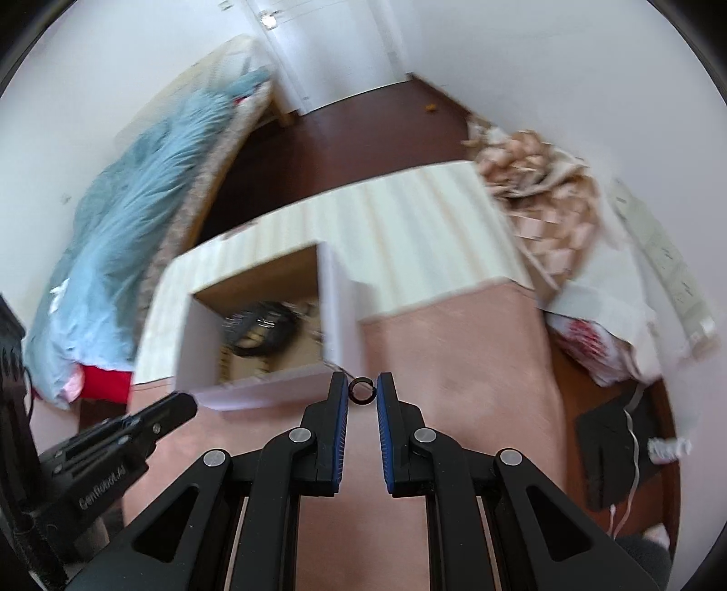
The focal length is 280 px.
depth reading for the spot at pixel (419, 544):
15.9 centimetres
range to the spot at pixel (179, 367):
23.6 centimetres
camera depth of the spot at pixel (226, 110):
92.3 centimetres
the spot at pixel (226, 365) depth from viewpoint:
29.5 centimetres
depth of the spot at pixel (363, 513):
18.5 centimetres
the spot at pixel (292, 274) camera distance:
27.4 centimetres
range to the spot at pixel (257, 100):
122.3 centimetres
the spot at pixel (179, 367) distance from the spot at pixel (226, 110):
125.7 centimetres
